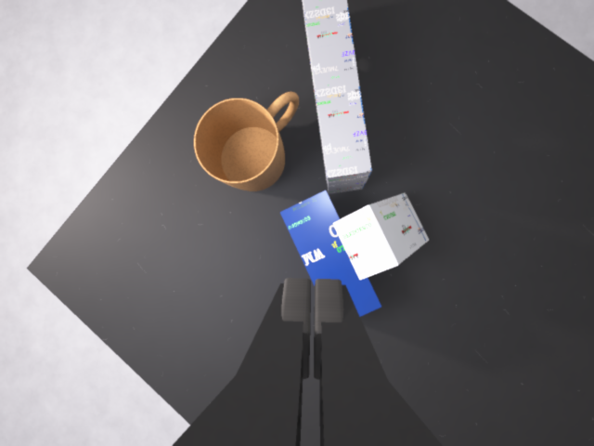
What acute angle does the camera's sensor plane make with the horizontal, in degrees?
6
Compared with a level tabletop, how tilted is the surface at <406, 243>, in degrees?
59
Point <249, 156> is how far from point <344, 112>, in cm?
15
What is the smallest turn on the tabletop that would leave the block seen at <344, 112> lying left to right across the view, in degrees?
83
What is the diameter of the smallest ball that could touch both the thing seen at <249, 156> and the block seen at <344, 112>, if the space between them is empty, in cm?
2
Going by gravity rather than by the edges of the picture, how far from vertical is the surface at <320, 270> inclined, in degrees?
90
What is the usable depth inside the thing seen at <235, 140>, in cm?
8
